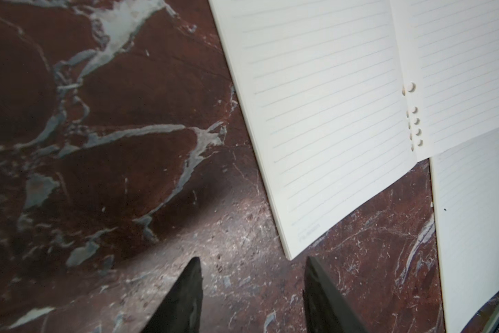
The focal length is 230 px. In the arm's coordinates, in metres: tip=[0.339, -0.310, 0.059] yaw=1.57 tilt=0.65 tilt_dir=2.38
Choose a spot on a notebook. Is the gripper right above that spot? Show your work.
Notebook: pixel (315, 72)
Going straight down, the gripper lands at: (218, 229)
Gap right in the picture ~ 0.067 m
Gap up in the picture ~ 0.088 m
Picture right, in the arm's axes = (cos(yaw), sin(yaw)) = (cos(1.57), sin(1.57)) = (0.001, 1.000)
Picture up, in the arm's axes = (-sin(yaw), cos(yaw)) = (-1.000, 0.001)
Move = gap right * picture right + gap up * picture up = 0.067 * (0.001, 1.000) + 0.088 * (-1.000, 0.001) = (-0.088, 0.067) m
New position = tip + move = (0.339, -0.310) + (-0.088, 0.067) = (0.251, -0.243) m
Distance to move = sqrt((-0.088)**2 + 0.067**2) = 0.111 m
Lined up (within 0.02 m)? 0.111 >= 0.02, so no
